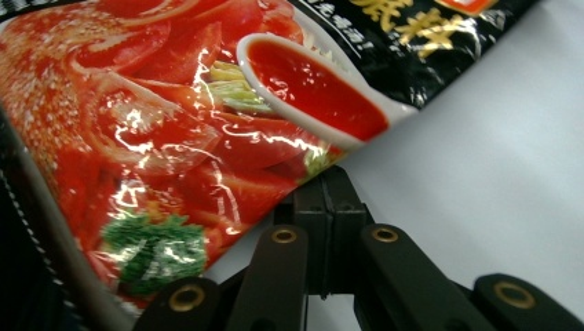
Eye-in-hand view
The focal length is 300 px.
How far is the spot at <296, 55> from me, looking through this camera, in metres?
0.092 metres from the camera.
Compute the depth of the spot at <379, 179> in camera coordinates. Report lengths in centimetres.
Roughly 14.3 centimetres from the viewpoint.
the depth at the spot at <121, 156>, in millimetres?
It's about 82 millimetres away.
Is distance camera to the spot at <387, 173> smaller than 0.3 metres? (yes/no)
yes
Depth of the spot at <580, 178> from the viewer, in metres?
0.135 metres.
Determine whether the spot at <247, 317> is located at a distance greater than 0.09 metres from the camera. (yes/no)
no
